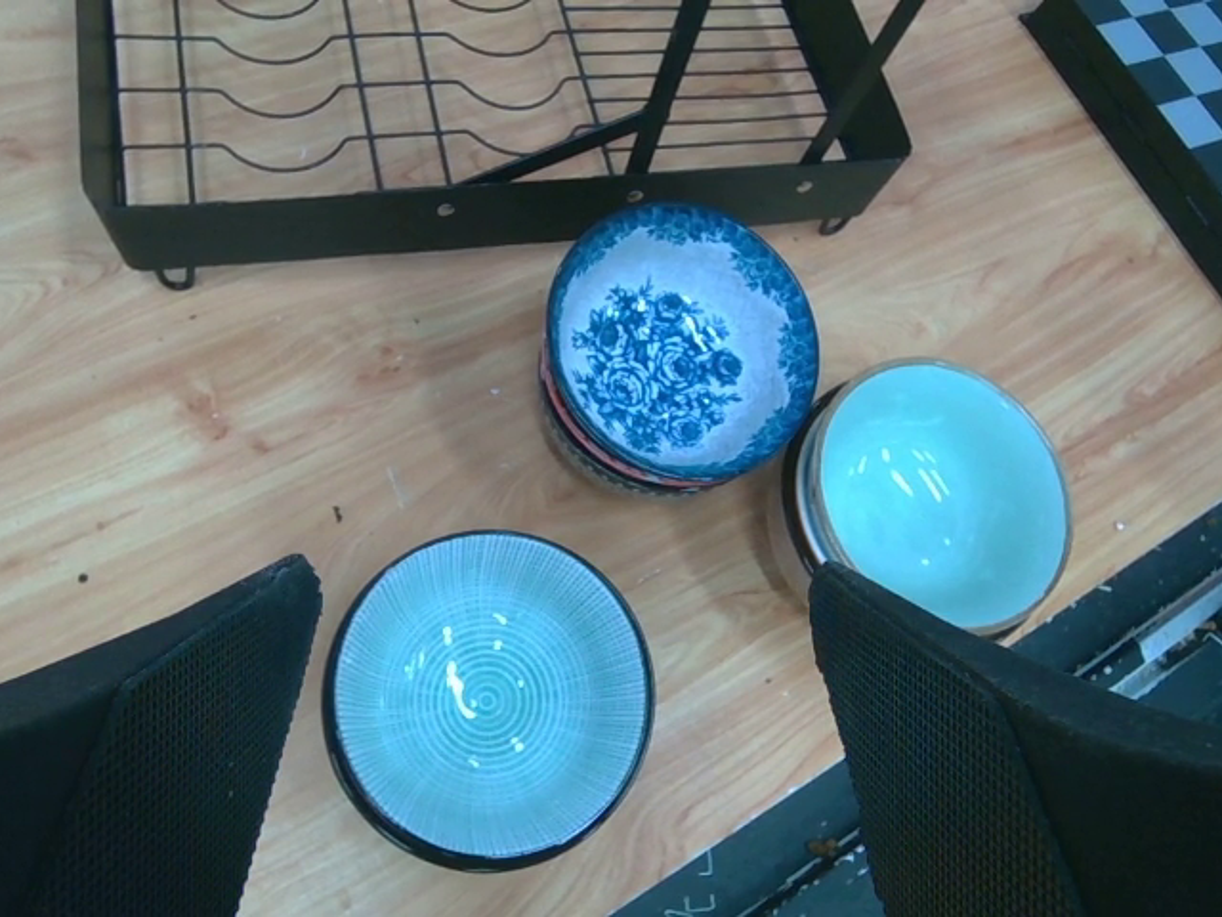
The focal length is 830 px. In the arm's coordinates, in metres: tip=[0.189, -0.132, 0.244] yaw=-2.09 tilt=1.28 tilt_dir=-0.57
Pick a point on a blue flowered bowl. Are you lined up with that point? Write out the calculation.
Blue flowered bowl: pixel (682, 333)
Where the gripper would land if lowered straight down: (489, 695)
Error right in the image ~ 0.081 m
Error up in the image ~ 0.168 m
Image right, in the arm's axes = (cos(yaw), sin(yaw)) = (cos(-2.09), sin(-2.09)) = (-0.496, -0.868)
Image up, in the arm's axes = (-sin(yaw), cos(yaw)) = (0.868, -0.496)
Move = error right * image right + error up * image up = 0.081 * (-0.496, -0.868) + 0.168 * (0.868, -0.496) = (0.106, -0.154) m
New position = tip + move = (0.189, -0.132) + (0.106, -0.154) = (0.295, -0.286) m
Length of the move = sqrt(0.106**2 + (-0.154)**2) = 0.187 m
Lined up (within 0.02 m)? 0.187 >= 0.02, so no
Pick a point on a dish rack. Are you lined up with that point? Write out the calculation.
Dish rack: pixel (310, 128)
Where the gripper would land if lowered straight down: (489, 695)
Error right in the image ~ -0.113 m
Error up in the image ~ 0.308 m
Image right, in the arm's axes = (cos(yaw), sin(yaw)) = (cos(-2.09), sin(-2.09)) = (-0.496, -0.868)
Image up, in the arm's axes = (-sin(yaw), cos(yaw)) = (0.868, -0.496)
Move = error right * image right + error up * image up = -0.113 * (-0.496, -0.868) + 0.308 * (0.868, -0.496) = (0.323, -0.055) m
New position = tip + move = (0.189, -0.132) + (0.323, -0.055) = (0.512, -0.187) m
Length of the move = sqrt(0.323**2 + (-0.055)**2) = 0.328 m
Lined up (within 0.02 m)? 0.328 >= 0.02, so no
